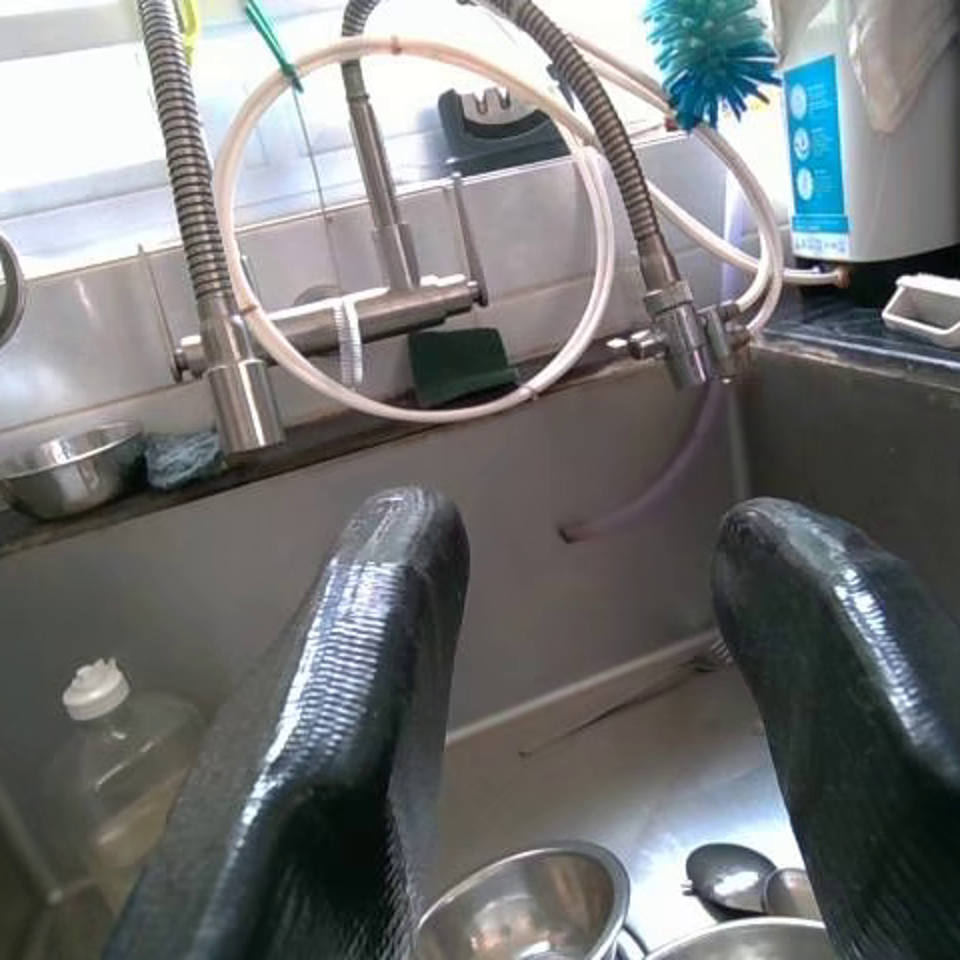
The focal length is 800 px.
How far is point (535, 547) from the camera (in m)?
0.519
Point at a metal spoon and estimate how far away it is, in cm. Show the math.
Location: (727, 875)
Opposite edges: (718, 905), (736, 847)
Size in pixels = √((736 - 718)² + (905 - 847)²) = 61 px
Actual size ≈ 3.2 cm
Distance = focal length × actual size / size in pixels = 800 × 3.2 / 61 = 42.0 cm
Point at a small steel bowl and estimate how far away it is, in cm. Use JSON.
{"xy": [69, 475], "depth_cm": 42.4}
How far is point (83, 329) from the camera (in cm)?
45.7
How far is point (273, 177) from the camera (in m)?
0.471
